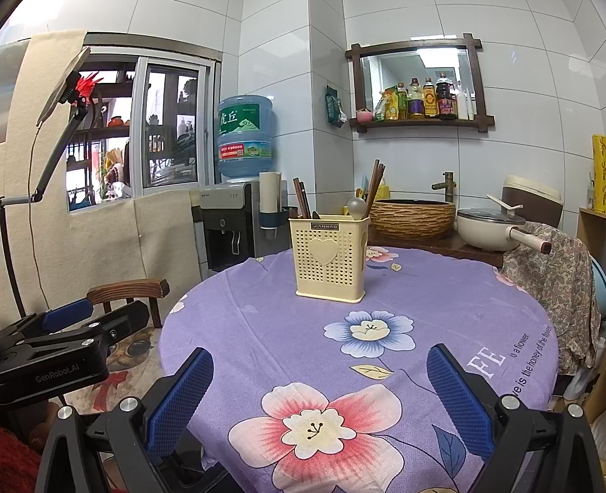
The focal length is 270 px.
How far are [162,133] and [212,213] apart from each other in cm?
52.5

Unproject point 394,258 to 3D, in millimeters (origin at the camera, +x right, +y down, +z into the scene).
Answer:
(265, 31, 747)

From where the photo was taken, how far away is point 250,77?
4.153 feet

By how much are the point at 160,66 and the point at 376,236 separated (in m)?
1.342

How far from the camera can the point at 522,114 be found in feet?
2.833

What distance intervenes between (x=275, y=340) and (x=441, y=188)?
3.944ft

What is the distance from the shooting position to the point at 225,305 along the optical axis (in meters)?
0.502

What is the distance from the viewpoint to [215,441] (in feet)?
0.668

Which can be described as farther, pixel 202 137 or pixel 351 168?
pixel 351 168

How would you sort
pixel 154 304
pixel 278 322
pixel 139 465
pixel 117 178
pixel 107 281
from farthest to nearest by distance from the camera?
pixel 117 178 → pixel 107 281 → pixel 154 304 → pixel 278 322 → pixel 139 465

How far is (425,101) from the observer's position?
108.6cm

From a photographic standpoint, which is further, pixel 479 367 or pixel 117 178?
pixel 117 178

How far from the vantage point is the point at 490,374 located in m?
0.234

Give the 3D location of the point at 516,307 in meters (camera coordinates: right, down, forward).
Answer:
(0.389, 0.103, 0.363)

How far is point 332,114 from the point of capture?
1177 millimetres

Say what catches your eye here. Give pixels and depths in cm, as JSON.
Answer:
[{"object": "spoon", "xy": [357, 206], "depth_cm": 48.2}]

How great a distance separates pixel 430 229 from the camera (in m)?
0.943

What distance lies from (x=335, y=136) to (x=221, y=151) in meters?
0.570
